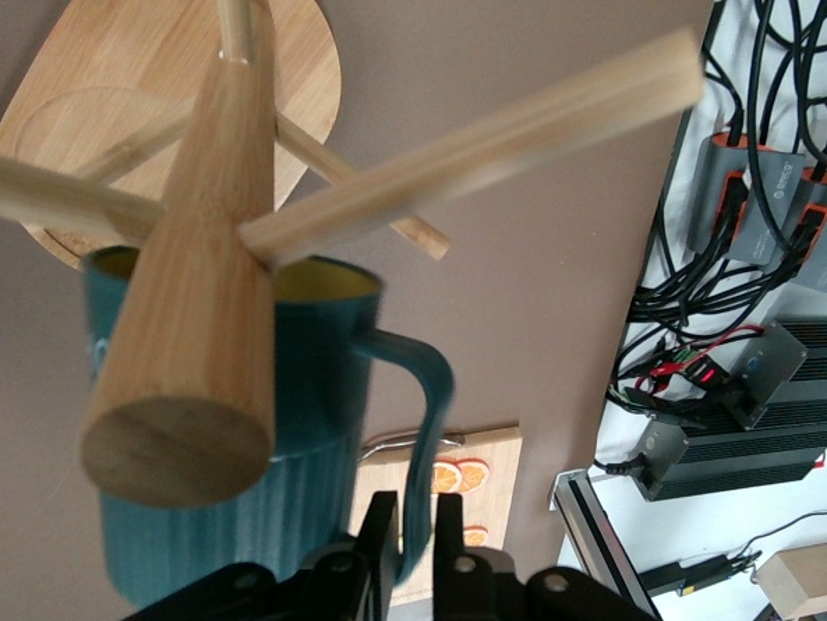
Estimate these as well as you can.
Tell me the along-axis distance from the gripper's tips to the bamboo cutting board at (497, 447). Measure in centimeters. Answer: 38.8 cm
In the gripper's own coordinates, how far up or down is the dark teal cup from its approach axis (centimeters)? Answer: 2.0 cm up
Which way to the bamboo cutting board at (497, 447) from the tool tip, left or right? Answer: right
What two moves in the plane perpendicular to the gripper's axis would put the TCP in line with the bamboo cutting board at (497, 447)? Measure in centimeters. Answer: 5.8 cm to the right, 8.1 cm down
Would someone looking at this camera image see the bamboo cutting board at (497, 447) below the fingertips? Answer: no
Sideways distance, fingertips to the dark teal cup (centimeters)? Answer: 3.0 cm to the left
